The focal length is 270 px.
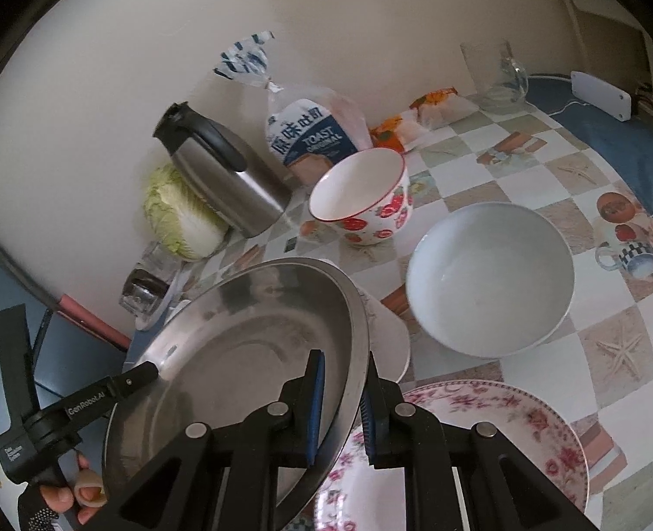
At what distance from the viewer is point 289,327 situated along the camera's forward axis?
18.9 centimetres

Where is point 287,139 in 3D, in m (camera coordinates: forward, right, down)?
(0.346, -0.056, -0.178)

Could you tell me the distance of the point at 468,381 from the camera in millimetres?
131

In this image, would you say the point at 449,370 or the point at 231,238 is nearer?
the point at 449,370

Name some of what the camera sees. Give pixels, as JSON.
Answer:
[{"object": "glass mug", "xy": [495, 74]}]

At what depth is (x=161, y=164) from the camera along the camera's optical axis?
1.700ft

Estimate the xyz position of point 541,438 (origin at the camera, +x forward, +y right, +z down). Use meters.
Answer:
(0.093, 0.128, 0.099)

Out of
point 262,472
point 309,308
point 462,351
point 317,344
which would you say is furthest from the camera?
point 309,308

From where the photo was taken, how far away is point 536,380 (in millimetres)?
125

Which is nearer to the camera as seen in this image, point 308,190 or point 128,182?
point 308,190

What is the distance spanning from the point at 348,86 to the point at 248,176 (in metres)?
0.245

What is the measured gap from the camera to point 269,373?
0.572ft

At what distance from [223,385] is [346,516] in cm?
14.0

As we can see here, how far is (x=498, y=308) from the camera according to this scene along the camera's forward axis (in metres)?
0.159

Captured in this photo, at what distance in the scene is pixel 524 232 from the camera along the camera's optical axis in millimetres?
151

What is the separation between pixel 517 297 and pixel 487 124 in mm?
288

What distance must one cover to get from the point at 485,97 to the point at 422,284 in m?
0.365

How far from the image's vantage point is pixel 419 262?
0.177 metres
